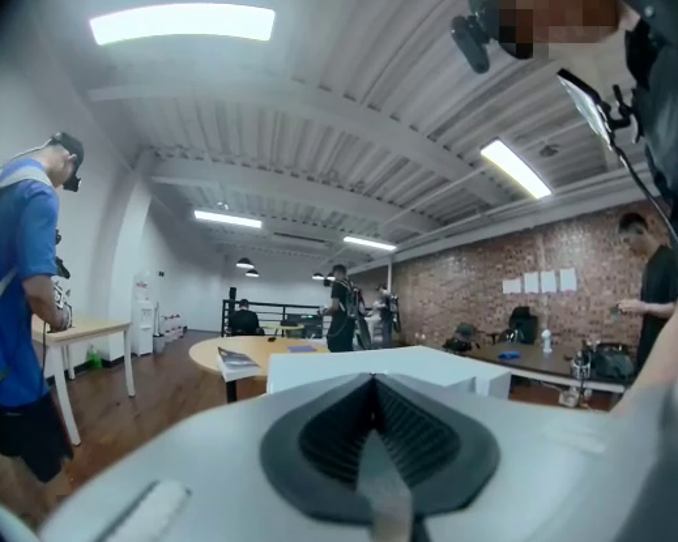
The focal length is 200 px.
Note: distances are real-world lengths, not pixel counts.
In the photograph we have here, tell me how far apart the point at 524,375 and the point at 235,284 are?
5.661m

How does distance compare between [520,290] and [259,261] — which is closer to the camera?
[520,290]

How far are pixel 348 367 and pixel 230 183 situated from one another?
3102 millimetres

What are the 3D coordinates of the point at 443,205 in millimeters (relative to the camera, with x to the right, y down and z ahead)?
(1884, -1223, 3192)

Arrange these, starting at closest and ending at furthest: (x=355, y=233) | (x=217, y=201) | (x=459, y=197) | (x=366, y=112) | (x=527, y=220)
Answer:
(x=366, y=112) < (x=527, y=220) < (x=459, y=197) < (x=217, y=201) < (x=355, y=233)

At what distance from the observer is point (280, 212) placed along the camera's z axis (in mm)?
4158

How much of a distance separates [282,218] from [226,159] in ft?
6.841

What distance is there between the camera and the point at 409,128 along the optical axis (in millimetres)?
1723

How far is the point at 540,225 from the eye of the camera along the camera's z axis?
1.979 meters

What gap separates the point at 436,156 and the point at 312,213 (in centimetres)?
280.9

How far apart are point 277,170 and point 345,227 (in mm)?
2368

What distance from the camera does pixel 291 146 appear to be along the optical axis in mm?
2243

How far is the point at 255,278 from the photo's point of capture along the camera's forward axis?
5.106 metres

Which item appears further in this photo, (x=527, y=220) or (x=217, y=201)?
(x=217, y=201)

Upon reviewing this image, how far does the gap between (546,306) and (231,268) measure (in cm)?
645.7

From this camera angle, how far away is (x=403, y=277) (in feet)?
16.297

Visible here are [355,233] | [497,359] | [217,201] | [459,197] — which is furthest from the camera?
[355,233]

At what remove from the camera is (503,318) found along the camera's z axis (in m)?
2.377

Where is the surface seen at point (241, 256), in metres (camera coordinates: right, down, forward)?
(-2.598, -0.387, 5.018)

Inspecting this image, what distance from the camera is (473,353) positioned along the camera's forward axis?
1216mm

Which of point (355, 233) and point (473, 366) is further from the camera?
point (355, 233)

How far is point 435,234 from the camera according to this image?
3.590 m

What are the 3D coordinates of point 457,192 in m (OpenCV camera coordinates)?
(1.883, -1.296, 2.704)
